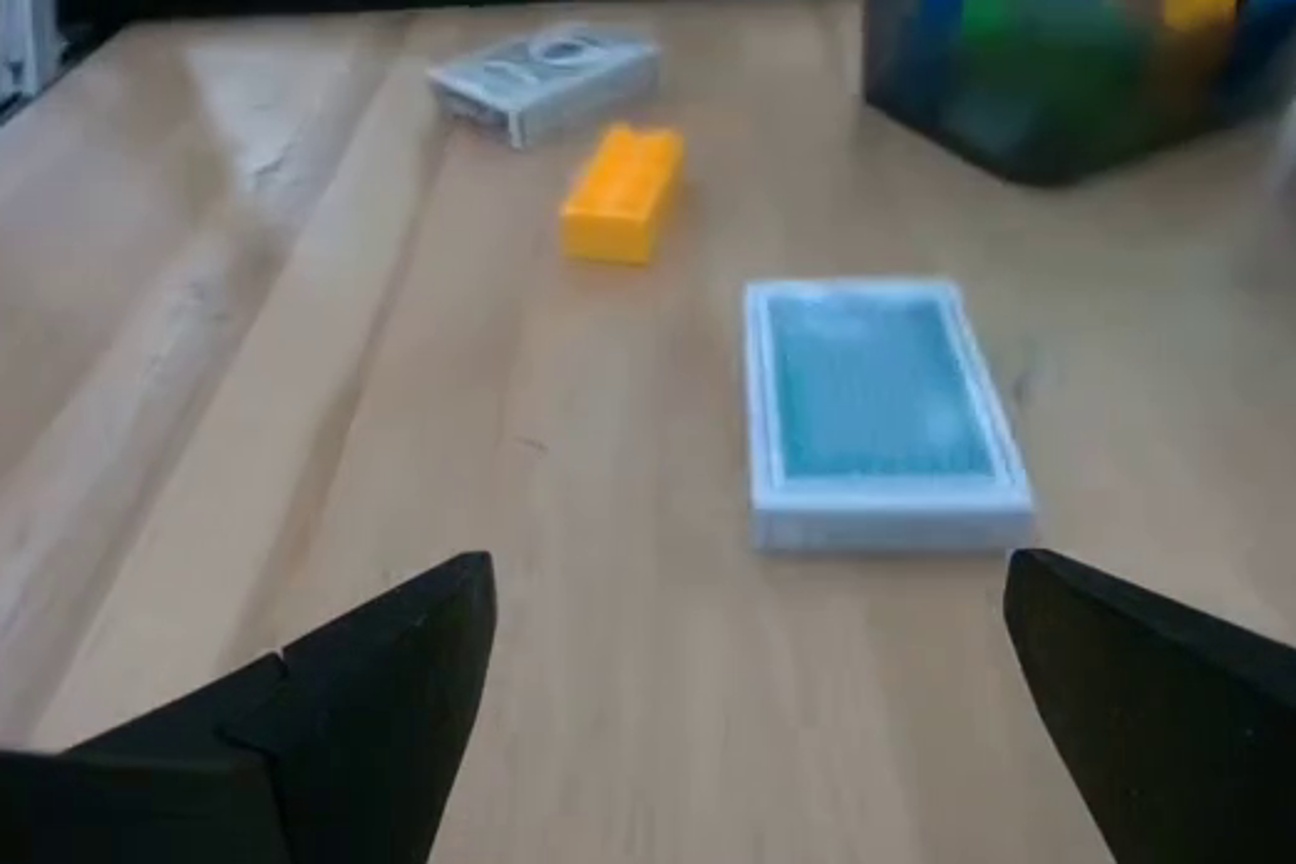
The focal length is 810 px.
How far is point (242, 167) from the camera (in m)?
0.358
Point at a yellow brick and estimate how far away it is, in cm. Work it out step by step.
Location: (621, 194)
Opposite edges: (580, 179), (665, 208)
Size in the image = √((665 − 580)² + (208 − 179)²) = 90 px
Physical size ≈ 3.4 cm
Depth = focal length × physical size ÷ size in the image = 810 × 3.4 ÷ 90 = 30.6 cm
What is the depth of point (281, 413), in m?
0.245
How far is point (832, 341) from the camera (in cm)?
23.1
